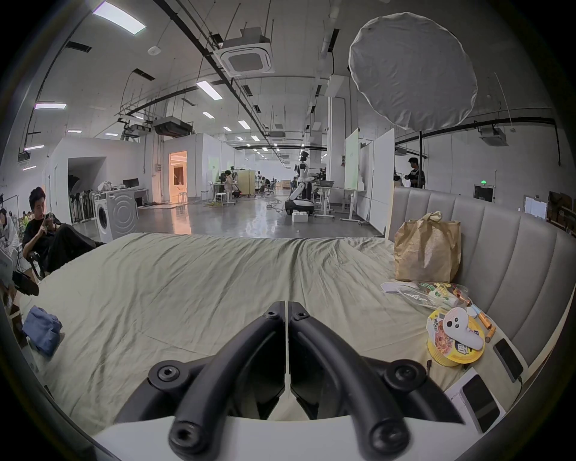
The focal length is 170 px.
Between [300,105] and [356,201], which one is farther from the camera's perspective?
[300,105]

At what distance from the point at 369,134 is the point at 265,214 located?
5181mm

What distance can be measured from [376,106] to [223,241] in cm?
131.1

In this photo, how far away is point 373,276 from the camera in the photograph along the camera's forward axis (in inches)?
23.08

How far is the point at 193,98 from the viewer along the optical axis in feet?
15.304

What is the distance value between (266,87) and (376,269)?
7.159 meters

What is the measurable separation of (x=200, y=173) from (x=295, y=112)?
4.756m

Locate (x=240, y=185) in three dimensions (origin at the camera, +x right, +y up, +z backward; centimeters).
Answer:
(-197.8, 188.0, -675.7)

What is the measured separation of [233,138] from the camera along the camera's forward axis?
6744 millimetres

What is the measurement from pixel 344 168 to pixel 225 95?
15.550ft

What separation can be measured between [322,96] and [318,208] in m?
4.524

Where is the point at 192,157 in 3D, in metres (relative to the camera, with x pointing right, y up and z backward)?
(-3.936, 3.017, -5.848)

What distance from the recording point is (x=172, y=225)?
10.621ft

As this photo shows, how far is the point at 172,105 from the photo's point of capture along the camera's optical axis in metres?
4.537

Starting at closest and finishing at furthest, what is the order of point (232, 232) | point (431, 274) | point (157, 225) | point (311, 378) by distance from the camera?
point (311, 378), point (431, 274), point (232, 232), point (157, 225)

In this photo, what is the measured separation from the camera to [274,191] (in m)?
6.838

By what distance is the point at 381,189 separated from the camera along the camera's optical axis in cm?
267.1

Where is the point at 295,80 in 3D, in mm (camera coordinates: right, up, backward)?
(250, 5347, -4518)

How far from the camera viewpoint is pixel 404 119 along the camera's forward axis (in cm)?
79.7

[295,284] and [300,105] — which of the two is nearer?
[295,284]

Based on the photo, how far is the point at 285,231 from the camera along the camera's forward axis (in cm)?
287.8

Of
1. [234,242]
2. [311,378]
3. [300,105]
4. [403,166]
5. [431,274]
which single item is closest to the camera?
[311,378]

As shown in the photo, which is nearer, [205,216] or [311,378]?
[311,378]
